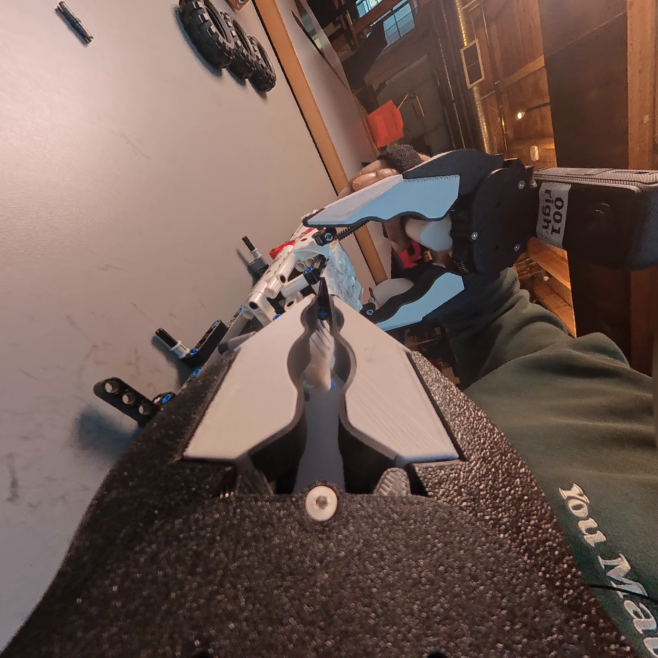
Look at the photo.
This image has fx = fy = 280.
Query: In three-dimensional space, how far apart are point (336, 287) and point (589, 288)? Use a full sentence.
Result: Point (589, 288) lies at a distance from point (336, 287) of about 506.9 cm.
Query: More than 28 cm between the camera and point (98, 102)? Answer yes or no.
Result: no
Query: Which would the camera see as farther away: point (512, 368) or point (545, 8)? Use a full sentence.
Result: Of point (512, 368) and point (545, 8), the one with the larger depth is point (545, 8).
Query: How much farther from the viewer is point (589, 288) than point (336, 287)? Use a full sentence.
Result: The offset in depth of point (589, 288) relative to point (336, 287) is 358.5 cm.
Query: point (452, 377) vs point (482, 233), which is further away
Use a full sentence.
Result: Between point (482, 233) and point (452, 377), the one that lies farther from the camera is point (452, 377).
